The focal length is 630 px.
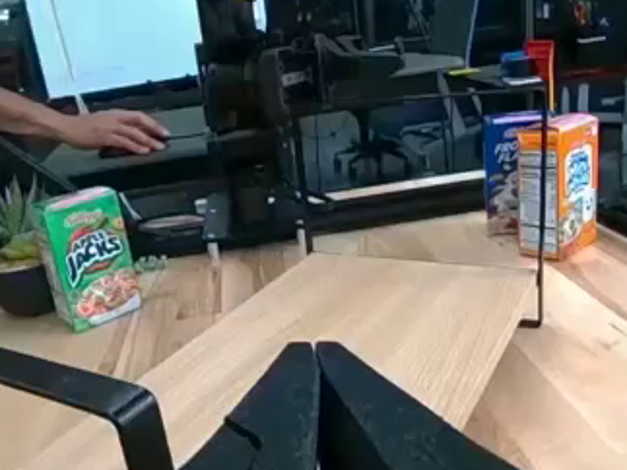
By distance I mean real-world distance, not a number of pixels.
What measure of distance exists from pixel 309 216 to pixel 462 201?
0.628 feet

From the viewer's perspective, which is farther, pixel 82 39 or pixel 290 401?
pixel 82 39

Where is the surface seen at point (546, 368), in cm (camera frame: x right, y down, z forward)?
(16.0, 9.2, 44.6)

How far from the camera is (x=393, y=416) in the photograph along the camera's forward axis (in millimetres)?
76

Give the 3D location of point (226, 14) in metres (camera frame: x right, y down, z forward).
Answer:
(-0.087, -0.217, 0.624)

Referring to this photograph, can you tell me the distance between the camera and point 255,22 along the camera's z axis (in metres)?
0.633

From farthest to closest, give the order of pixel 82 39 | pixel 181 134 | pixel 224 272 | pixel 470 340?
pixel 82 39, pixel 181 134, pixel 224 272, pixel 470 340

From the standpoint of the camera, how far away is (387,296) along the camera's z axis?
479 millimetres

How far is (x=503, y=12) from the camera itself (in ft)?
12.029

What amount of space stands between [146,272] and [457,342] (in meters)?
0.427

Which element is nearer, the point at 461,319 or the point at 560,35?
the point at 461,319

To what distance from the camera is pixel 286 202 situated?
775mm

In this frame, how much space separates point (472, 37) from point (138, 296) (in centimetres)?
311.3

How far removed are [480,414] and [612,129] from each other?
3600 mm

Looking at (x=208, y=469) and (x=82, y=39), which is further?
(x=82, y=39)

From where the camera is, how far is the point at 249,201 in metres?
0.744

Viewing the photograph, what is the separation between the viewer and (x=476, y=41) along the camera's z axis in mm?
3696

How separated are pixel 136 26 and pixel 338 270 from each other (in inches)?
120.96

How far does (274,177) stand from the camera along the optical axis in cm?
75.0

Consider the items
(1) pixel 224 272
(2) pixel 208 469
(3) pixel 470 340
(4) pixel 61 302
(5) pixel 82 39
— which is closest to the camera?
(2) pixel 208 469

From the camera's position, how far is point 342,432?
0.266 feet

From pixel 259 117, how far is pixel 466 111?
2.980m

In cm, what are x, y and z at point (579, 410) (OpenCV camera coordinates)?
(16.3, 10.9, 39.7)
